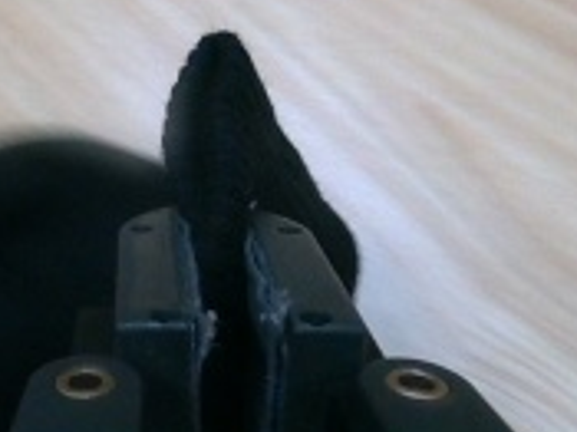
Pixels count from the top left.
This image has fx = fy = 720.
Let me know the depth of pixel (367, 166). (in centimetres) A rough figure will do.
20 cm
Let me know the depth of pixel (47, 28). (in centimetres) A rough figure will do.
21 cm
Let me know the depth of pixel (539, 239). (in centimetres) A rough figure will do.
19 cm
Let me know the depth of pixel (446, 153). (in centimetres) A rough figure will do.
20 cm
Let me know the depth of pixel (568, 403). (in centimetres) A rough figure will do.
17 cm
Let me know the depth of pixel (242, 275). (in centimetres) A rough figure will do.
9 cm
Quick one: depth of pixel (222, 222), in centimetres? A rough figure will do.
9 cm
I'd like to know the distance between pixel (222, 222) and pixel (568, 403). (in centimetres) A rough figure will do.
11 cm
